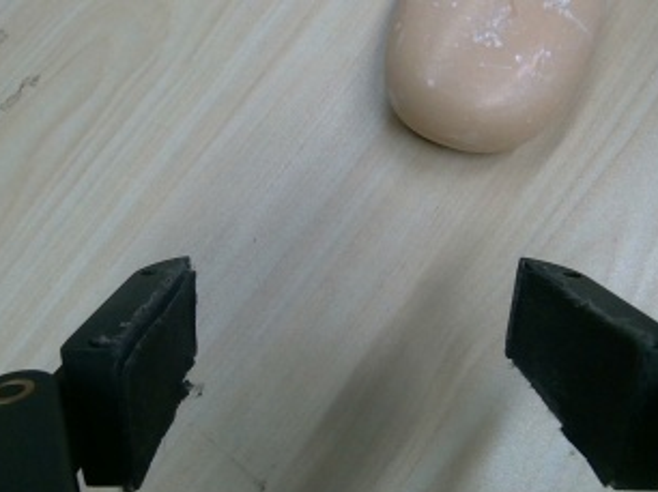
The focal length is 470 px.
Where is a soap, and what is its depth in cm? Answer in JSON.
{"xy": [489, 65], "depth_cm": 12.4}
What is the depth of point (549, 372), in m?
0.086
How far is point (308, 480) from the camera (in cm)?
13.0
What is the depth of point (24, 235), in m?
0.157
